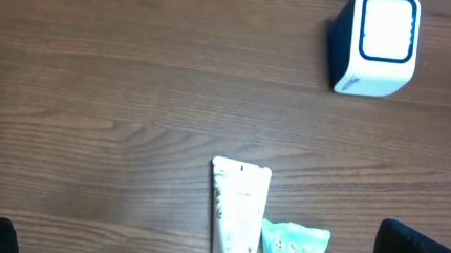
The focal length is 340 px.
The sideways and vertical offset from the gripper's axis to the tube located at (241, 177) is 6.3cm right and 17.9cm down.
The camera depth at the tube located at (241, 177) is 42.0cm.
